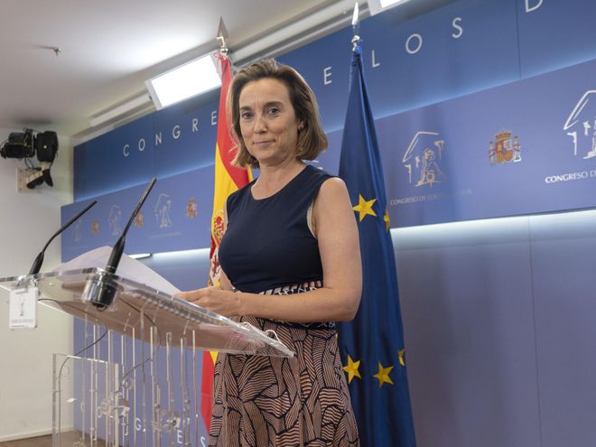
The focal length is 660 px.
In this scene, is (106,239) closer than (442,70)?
No

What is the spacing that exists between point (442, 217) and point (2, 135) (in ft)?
14.6

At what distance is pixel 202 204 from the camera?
416cm

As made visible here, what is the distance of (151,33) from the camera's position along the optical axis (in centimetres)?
375

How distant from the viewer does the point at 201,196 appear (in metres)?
4.18

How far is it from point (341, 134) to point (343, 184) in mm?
1775

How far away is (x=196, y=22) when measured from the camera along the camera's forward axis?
3600 mm

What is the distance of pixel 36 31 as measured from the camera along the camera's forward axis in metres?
3.69

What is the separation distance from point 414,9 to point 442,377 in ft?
5.37

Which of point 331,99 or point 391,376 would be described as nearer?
point 391,376

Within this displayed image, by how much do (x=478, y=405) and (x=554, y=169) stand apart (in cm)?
97

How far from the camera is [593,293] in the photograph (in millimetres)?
2357

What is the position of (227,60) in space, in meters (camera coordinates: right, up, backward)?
(-0.36, 0.83, -3.33)

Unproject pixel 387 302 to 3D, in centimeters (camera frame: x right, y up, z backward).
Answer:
(34, -30, -251)

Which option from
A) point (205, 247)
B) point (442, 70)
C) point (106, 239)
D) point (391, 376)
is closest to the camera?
point (391, 376)

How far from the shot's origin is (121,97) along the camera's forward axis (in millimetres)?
4975

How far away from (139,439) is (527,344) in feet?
6.11

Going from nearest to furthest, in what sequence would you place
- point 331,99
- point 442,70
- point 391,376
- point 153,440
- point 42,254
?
point 153,440 < point 42,254 < point 391,376 < point 442,70 < point 331,99

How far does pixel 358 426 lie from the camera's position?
97.6 inches

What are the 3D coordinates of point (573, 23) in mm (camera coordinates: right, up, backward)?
(1018, 737, -2475)

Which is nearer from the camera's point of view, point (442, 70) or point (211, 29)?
point (442, 70)

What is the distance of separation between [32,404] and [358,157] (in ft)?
14.0

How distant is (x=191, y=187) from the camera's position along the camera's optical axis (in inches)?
168
